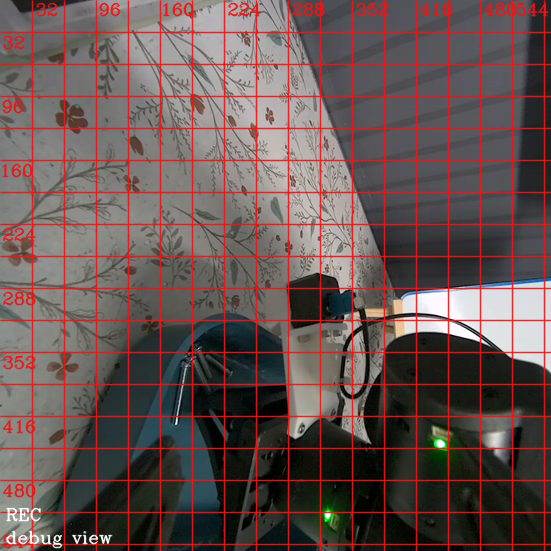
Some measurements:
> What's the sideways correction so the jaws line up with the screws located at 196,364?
Left 90 mm.
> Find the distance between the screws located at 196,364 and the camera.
243 mm.
